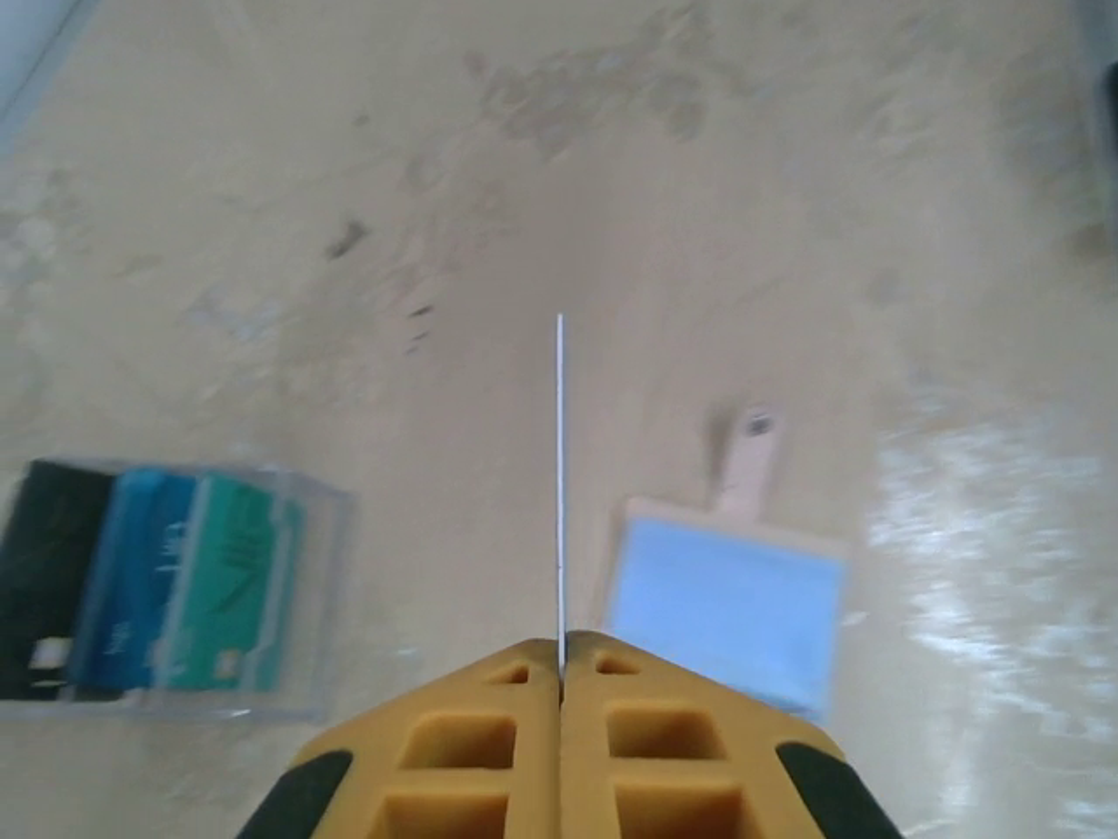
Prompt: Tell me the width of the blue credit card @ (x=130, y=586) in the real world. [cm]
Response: 3.2

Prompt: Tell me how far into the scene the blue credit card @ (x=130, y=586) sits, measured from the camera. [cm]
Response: 27.8

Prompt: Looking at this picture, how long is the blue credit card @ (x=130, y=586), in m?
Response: 0.089

